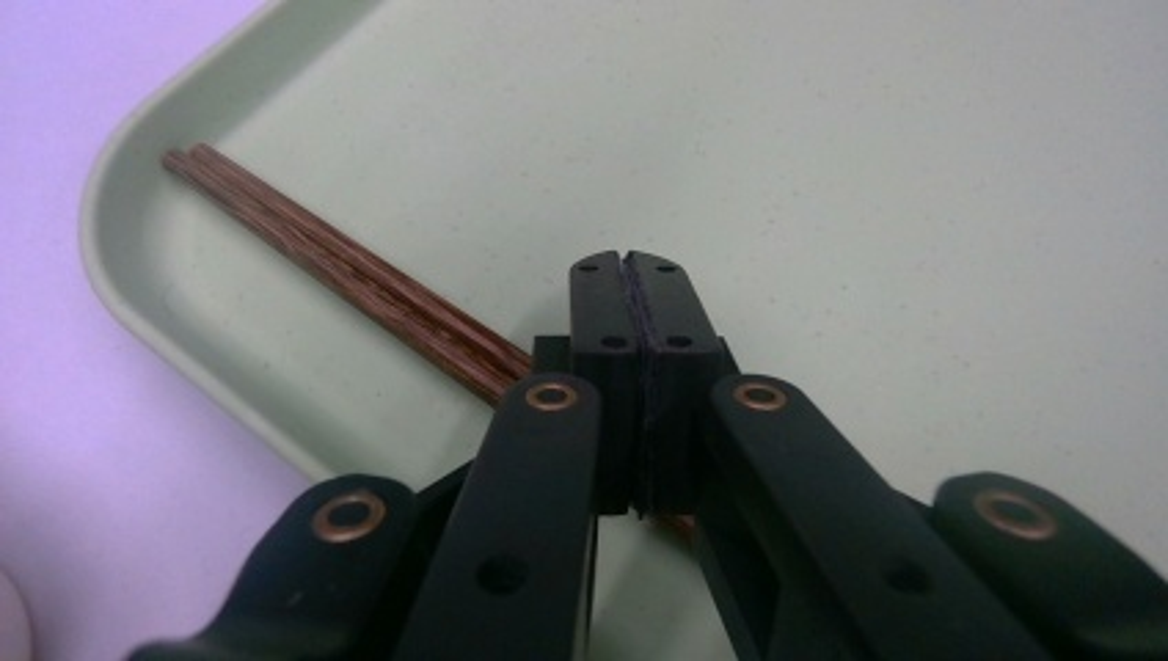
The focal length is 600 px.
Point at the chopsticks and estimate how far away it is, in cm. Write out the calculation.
Pixel: (345, 276)
Edge pixels: (331, 286), (360, 242)
Size in pixels = sqrt((360 - 331)^2 + (286 - 242)^2) = 53 px
Actual size ≈ 1.0 cm
Depth = focal length * actual size / size in pixels = 600 * 1.0 / 53 = 11.3 cm
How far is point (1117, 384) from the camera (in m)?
0.116
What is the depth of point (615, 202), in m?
0.128
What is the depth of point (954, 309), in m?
0.121
